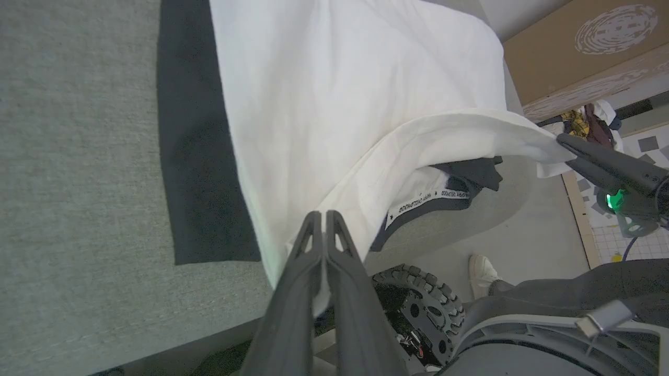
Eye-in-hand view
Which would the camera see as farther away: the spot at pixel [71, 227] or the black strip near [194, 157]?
black strip near [194, 157]
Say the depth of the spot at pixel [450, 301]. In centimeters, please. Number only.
52.0
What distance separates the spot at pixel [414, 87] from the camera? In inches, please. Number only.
8.0
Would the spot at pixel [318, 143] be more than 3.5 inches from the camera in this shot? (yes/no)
Yes
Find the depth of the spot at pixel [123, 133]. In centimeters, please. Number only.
12.0
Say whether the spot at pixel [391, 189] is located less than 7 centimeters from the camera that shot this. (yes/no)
No
